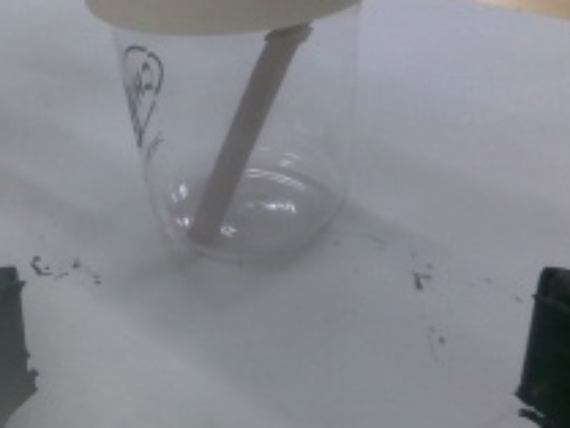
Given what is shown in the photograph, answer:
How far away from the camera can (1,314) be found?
0.079m

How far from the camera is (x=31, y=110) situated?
0.294 m

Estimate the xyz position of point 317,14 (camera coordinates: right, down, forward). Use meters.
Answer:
(0.007, -0.045, 0.141)

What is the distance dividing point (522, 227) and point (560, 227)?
1.2 cm

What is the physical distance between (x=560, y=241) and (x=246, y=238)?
104mm

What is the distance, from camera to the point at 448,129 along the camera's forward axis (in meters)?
0.264

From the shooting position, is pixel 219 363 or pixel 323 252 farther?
pixel 323 252

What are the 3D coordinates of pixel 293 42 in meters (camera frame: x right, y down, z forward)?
(0.001, -0.041, 0.146)

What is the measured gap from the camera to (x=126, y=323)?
182mm

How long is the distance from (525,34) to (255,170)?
0.228 metres

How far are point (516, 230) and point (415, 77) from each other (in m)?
0.118

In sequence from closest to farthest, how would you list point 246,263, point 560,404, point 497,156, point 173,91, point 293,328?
point 560,404
point 173,91
point 293,328
point 246,263
point 497,156

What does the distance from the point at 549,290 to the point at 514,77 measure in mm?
233

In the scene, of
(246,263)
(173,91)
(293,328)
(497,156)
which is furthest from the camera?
(497,156)

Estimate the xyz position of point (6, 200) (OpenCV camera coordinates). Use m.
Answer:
(-0.115, -0.006, 0.234)

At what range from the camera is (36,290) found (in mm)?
194

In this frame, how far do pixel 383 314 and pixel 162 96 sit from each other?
0.092 meters

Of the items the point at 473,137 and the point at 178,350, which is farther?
the point at 473,137

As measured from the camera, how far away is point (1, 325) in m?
0.079

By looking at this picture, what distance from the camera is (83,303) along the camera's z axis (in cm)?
18.8

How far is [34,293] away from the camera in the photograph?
19.3 cm

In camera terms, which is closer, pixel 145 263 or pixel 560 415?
pixel 560 415

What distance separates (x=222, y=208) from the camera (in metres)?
0.183
